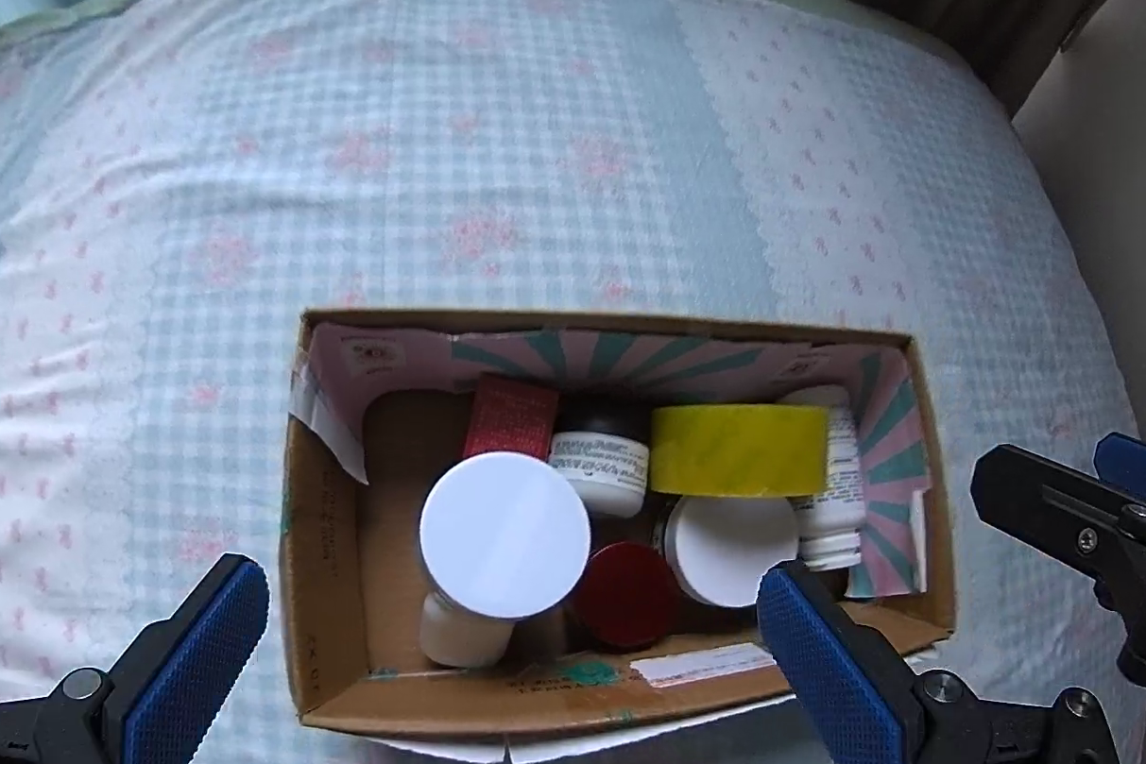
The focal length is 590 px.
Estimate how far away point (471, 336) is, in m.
0.248
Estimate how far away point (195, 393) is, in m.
0.314
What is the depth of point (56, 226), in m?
0.337
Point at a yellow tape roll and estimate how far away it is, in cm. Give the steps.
Position in the image: (706, 447)
Edges: (738, 404), (738, 496)
Size in the image = 496 − 404 = 92 px
True size ≈ 4.1 cm
Depth = focal length × true size / size in the image = 590 × 4.1 / 92 = 26.3 cm
